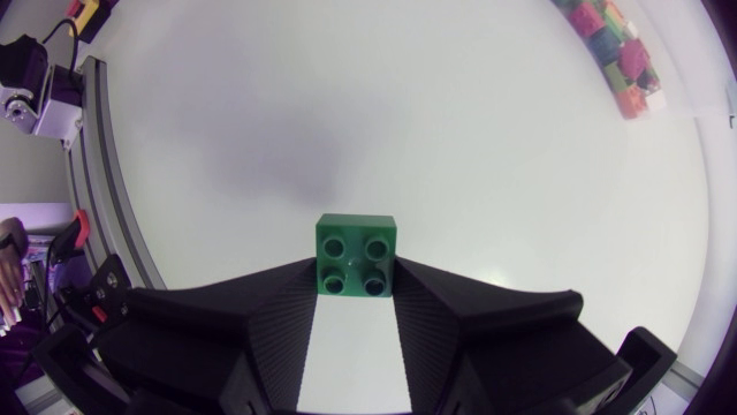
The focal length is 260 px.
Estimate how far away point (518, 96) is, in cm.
17.3
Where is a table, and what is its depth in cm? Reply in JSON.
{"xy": [344, 104], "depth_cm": 17.9}
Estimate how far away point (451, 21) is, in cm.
17.6
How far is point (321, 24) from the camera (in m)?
0.181
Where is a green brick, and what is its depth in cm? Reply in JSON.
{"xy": [356, 254], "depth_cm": 9.6}
